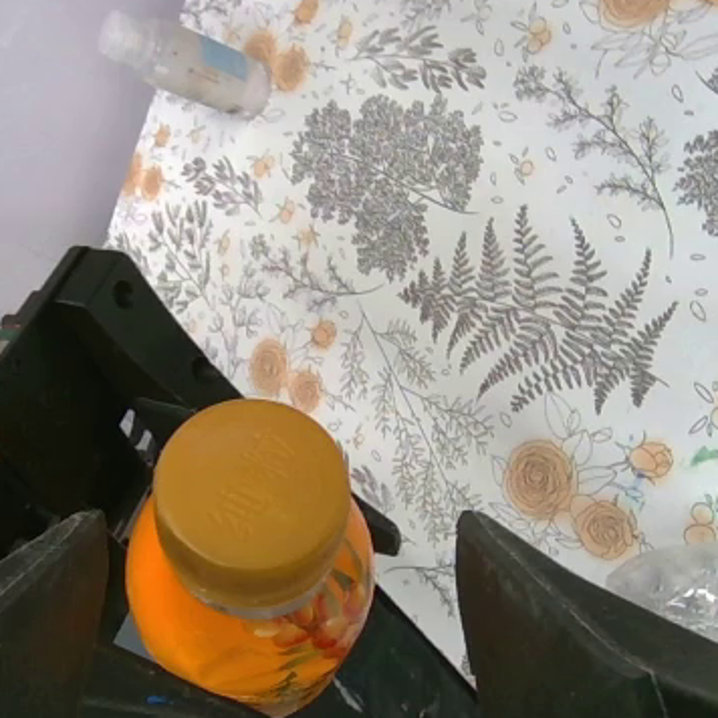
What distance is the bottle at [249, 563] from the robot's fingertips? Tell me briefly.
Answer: Distance from the fingertips to the bottle at [249, 563]: 0.8 centimeters.
